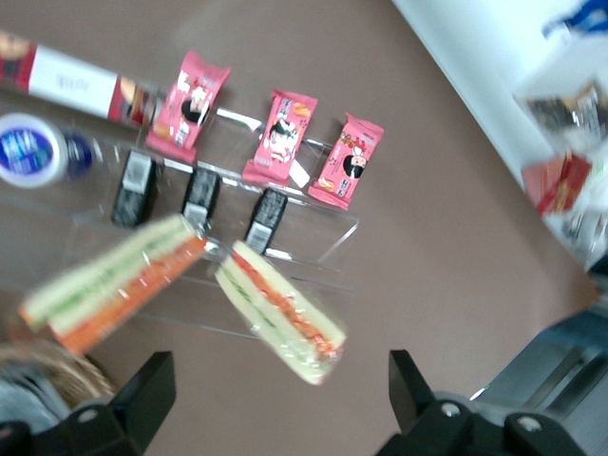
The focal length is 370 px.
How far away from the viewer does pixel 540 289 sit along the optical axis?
0.637m

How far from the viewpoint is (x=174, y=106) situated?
0.424m

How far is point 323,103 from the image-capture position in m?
0.523

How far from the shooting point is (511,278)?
0.622 m

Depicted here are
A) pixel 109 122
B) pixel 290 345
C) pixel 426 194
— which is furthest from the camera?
pixel 426 194

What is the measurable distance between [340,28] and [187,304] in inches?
17.65

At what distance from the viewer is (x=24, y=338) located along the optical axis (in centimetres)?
47.8

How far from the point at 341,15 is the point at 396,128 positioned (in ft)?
0.583

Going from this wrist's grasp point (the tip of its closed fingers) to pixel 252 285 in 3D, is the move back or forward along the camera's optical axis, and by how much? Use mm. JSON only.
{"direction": "forward", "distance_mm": 186}

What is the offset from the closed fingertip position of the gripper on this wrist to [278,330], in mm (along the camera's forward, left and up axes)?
(159, 15, -34)

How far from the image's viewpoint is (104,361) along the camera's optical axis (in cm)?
50.4

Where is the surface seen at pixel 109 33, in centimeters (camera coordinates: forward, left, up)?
(45.9, 25.1, 24.7)

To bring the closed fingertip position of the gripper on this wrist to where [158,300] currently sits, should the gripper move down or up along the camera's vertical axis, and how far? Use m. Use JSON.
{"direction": "down", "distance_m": 0.047}

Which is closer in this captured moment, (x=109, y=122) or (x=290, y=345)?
(x=290, y=345)

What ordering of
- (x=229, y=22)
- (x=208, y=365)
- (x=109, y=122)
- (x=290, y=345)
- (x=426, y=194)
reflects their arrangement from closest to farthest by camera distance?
(x=290, y=345) → (x=109, y=122) → (x=229, y=22) → (x=208, y=365) → (x=426, y=194)

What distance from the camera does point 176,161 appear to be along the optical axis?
18.52 inches

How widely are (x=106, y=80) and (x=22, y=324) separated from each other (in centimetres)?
34.4

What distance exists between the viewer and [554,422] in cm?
8.9

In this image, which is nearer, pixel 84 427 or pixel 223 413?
pixel 84 427

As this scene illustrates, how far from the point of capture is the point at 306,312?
311mm

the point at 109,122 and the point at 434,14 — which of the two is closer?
the point at 109,122

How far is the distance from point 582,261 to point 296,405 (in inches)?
21.85

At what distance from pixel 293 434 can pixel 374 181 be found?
415mm

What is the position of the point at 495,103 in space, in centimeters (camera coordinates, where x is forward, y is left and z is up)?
(58.0, -29.9, 20.1)

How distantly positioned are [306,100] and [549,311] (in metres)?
0.563

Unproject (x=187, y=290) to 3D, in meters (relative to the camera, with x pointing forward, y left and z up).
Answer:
(0.515, 0.170, -0.087)

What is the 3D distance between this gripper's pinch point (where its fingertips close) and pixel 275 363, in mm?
429
